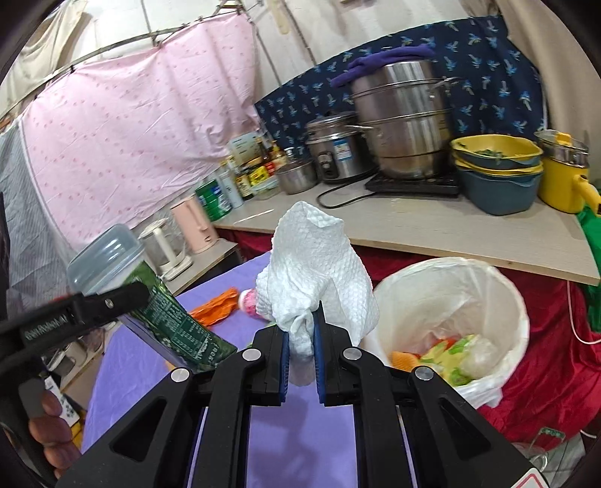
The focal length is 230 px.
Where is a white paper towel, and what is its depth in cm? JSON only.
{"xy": [314, 265], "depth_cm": 13.4}
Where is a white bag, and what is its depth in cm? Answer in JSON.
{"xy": [431, 300], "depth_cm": 39.2}
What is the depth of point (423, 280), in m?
0.376
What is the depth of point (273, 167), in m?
1.224
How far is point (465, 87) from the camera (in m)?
0.518
